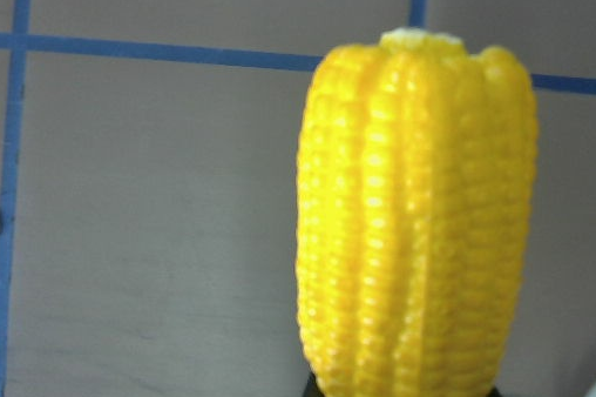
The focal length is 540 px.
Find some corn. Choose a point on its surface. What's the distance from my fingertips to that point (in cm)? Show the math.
Where the fingertips would meet: at (390, 373), depth ≈ 16.0 cm
Corn: at (419, 132), depth ≈ 9.6 cm
Forward = object depth - fingertip depth = 9.6 - 16.0 = -6.4 cm
Right of the fingertips ≈ 0.0 cm
Down from the fingertips ≈ -6.6 cm
Total distance = √(forward² + right² + down²) = √((-6.4)² + 0.0² + (-6.6)²) = 9.2 cm
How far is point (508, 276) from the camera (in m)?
0.104
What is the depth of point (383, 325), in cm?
10.4
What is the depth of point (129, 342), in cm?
33.6
